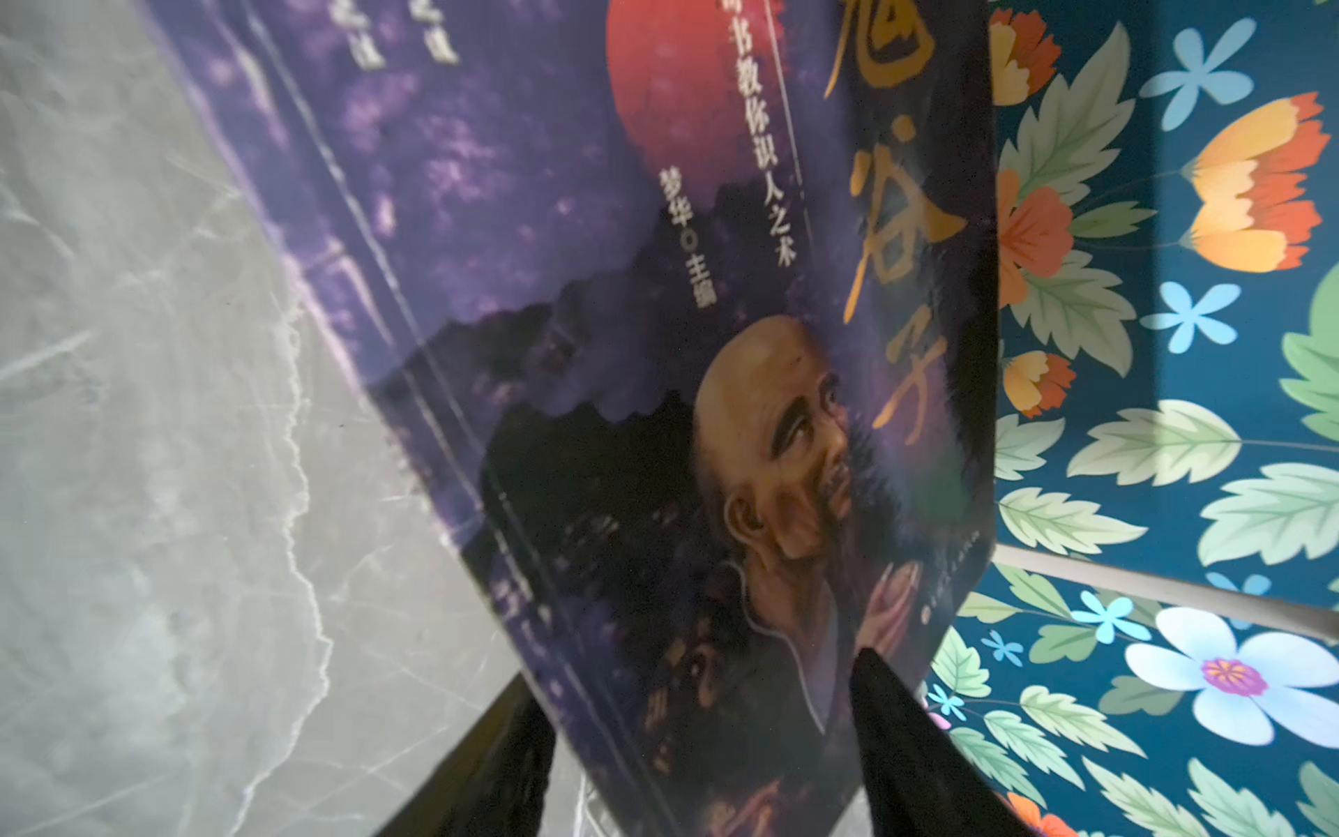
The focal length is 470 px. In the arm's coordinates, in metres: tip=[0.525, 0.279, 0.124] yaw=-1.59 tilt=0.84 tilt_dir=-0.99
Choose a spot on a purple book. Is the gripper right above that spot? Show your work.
Purple book: at (630, 224)
Going straight down, the gripper lands at: (694, 672)
Offset right in the image ≈ -0.022 m
Offset up in the image ≈ 0.076 m
Image right, in the arm's axes = (cos(yaw), sin(yaw)) = (cos(-1.59), sin(-1.59)) = (-0.019, -1.000)
Image up, in the arm's axes = (-sin(yaw), cos(yaw)) = (1.000, -0.019)
Move = offset right × image right + offset up × image up = -0.022 × (-0.019, -1.000) + 0.076 × (1.000, -0.019) = (0.076, 0.021) m
Goal = tip + move = (0.525, 0.279) + (0.076, 0.021) = (0.601, 0.300) m
Distance to move = √(0.076² + 0.021²) = 0.079 m
Lined up (within 0.02 m)? 0.079 ≥ 0.02, so no
